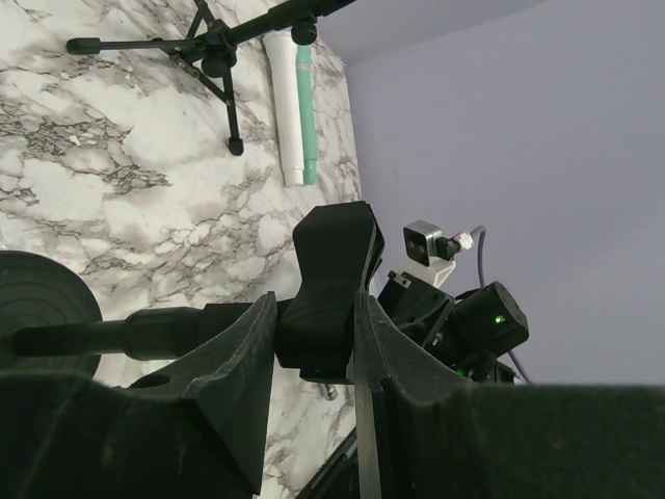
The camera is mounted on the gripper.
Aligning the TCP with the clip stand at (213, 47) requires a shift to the left.
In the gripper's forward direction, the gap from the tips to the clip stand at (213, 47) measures 0.292m.
